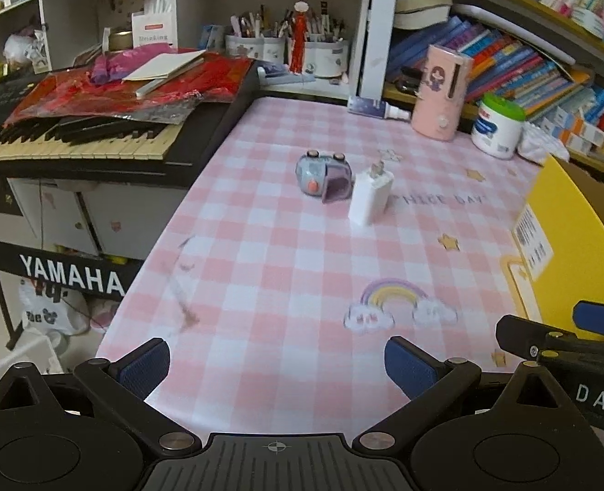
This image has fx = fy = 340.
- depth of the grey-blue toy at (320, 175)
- Roughly 0.359 m.
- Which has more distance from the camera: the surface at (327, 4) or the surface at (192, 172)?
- The surface at (327, 4) is the farther one.
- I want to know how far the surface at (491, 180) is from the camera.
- Depth: 0.478 m.
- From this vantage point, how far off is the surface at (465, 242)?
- Roughly 0.354 m.
